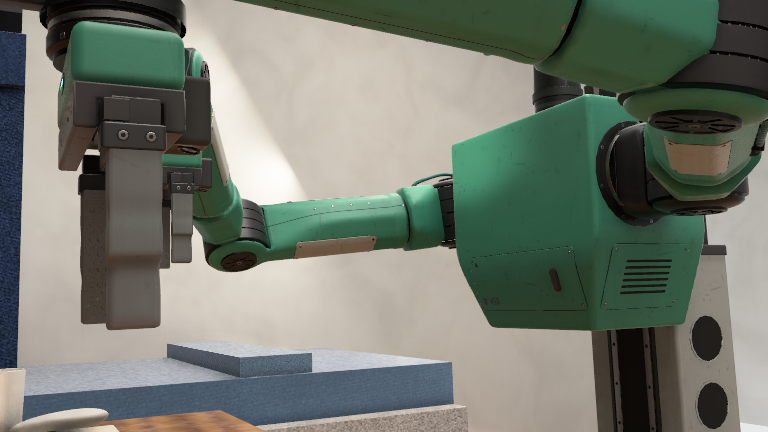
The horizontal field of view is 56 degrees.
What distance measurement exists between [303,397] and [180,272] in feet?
4.83

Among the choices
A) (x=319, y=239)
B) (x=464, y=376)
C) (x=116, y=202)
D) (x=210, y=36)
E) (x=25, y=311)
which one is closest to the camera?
(x=116, y=202)

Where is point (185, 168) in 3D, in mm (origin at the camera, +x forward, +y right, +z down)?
(784, -217, -52)

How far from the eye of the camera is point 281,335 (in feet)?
11.88

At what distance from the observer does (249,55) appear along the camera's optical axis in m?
3.72

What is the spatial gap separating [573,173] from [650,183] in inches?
4.17

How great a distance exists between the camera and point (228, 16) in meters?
3.70

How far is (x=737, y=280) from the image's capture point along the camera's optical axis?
5.01 m

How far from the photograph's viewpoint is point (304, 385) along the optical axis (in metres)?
2.19

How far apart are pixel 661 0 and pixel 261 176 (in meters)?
3.36

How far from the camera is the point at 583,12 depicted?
1.300 ft

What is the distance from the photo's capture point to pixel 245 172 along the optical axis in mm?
3638

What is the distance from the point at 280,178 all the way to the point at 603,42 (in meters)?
3.38

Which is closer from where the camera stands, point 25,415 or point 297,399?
point 25,415

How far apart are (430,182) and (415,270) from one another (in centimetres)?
52.0

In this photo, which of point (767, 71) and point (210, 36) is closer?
point (767, 71)

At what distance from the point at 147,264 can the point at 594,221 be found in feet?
2.26

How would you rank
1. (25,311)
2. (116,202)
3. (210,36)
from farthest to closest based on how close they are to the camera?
(210,36) > (25,311) > (116,202)

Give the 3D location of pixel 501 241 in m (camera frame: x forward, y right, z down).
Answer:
(1.051, 0.172, 0.037)

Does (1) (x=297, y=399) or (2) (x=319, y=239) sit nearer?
(2) (x=319, y=239)

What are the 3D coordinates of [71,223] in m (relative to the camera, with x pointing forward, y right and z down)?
(3.236, -1.410, 0.034)

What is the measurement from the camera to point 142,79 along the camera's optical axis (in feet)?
1.03

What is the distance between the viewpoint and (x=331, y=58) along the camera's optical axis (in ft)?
12.93
